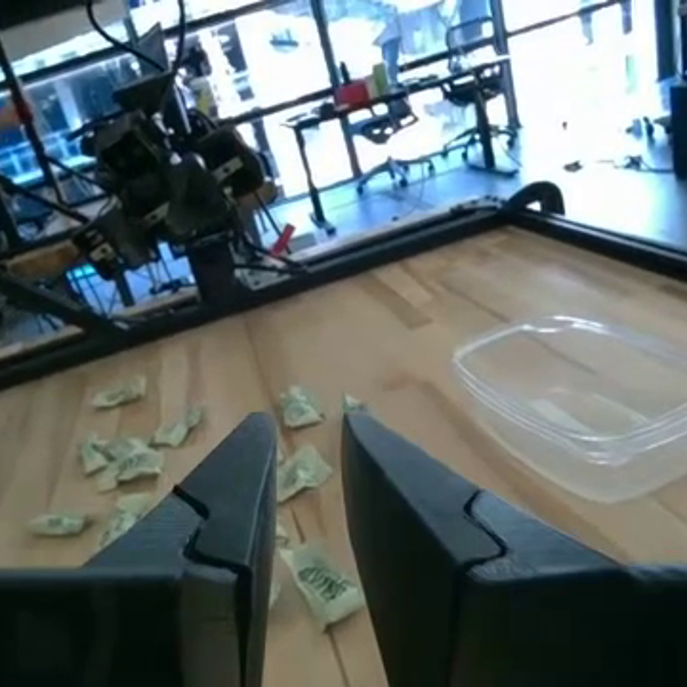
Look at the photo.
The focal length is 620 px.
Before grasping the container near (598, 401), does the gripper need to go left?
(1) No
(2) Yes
1

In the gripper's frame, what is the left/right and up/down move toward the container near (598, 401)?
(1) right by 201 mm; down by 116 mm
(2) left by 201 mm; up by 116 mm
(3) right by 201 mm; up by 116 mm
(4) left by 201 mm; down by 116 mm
1

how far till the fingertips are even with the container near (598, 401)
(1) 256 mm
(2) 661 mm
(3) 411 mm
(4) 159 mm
1

